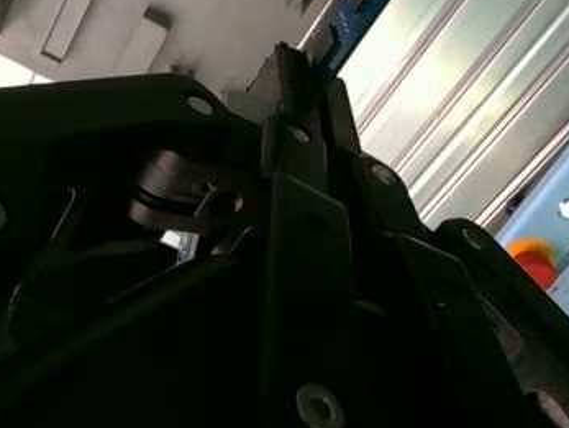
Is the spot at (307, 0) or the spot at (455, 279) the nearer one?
spot at (455, 279)
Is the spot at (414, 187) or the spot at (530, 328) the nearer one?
spot at (530, 328)
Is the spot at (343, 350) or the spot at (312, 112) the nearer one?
spot at (343, 350)
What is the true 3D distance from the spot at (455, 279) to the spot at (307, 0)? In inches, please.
11.4
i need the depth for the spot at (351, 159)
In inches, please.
5.2
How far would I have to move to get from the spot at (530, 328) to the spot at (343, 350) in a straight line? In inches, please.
1.9
